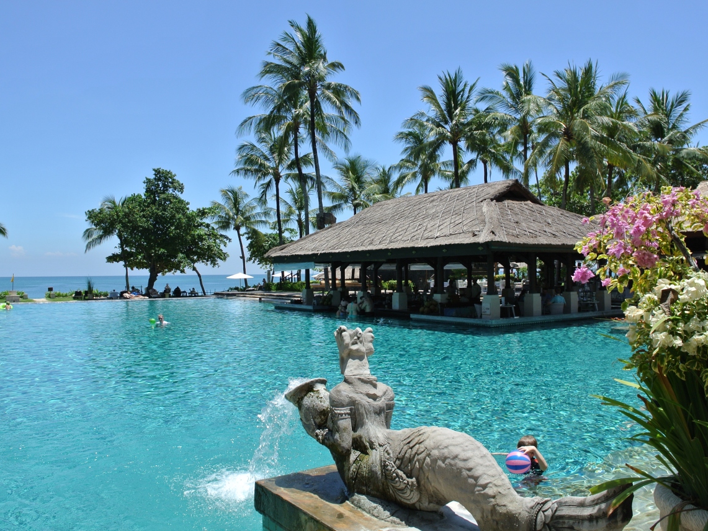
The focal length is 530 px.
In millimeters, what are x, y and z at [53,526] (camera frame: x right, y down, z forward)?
(-2759, 2398, 4921)

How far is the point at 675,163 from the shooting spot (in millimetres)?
33778

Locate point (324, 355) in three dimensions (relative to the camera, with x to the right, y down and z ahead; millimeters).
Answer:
(-714, 2170, 12723)

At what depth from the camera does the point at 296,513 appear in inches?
133

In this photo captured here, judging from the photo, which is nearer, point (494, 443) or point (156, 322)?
point (494, 443)

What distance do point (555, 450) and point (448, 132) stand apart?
87.9 feet

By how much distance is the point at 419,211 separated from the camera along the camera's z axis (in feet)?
73.6

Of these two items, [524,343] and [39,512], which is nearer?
[39,512]

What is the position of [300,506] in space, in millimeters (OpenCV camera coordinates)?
(-338, 1530, 3362)

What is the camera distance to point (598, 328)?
16158mm

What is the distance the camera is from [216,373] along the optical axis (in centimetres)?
1104

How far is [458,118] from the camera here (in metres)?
30.1

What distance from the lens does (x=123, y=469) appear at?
20.1 ft

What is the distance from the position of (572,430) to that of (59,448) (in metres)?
6.59

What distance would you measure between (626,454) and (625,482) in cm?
382

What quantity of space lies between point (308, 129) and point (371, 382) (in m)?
32.3

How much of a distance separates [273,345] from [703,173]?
3600cm

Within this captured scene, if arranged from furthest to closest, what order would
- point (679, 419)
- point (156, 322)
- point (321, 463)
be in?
point (156, 322)
point (321, 463)
point (679, 419)

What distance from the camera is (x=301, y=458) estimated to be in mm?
6348

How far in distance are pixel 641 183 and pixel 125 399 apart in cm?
3203

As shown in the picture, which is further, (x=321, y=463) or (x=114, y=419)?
(x=114, y=419)

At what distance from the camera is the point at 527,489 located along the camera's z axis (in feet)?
16.2

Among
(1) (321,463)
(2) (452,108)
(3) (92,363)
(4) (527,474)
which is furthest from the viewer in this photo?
(2) (452,108)
